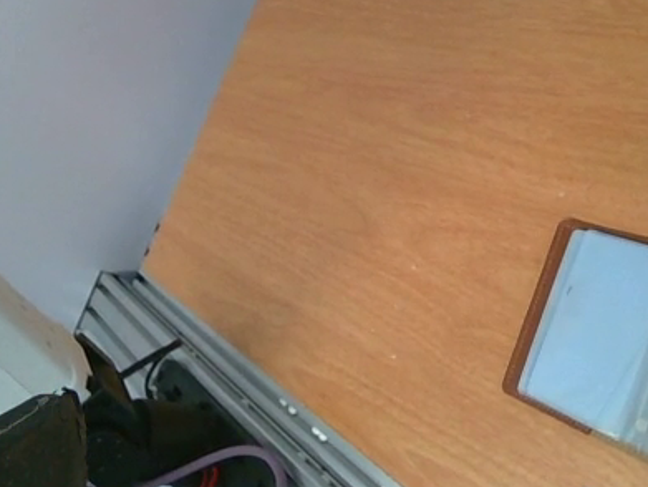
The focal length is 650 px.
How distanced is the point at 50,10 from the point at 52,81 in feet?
0.236

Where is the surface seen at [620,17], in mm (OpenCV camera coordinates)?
(179, -136, 371)

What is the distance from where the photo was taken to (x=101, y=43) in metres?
0.704

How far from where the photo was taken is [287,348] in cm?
51.8

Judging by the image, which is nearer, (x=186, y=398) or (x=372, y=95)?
(x=372, y=95)

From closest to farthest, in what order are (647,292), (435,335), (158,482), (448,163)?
(647,292) < (435,335) < (448,163) < (158,482)

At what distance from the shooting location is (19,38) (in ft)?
2.165

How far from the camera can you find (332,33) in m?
0.588

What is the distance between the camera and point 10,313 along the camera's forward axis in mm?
398

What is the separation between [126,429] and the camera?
18.31 inches

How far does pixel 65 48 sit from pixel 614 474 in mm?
638

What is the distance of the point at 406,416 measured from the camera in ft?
1.366

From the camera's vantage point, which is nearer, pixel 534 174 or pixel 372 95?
pixel 534 174

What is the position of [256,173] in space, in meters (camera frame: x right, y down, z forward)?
(-0.063, -0.067, 0.619)

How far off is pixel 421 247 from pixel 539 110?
0.392 ft

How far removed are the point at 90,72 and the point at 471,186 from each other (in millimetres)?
471

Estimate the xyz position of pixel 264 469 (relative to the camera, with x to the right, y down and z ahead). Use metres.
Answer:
(-0.042, 0.162, 0.484)

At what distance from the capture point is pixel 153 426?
490 mm

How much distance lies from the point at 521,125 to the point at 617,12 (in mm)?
89

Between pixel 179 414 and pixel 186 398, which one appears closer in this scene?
pixel 179 414

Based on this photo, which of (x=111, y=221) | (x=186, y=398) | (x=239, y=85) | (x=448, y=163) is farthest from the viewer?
(x=111, y=221)

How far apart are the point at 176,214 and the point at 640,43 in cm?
49.6

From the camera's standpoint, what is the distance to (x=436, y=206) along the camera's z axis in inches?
17.39
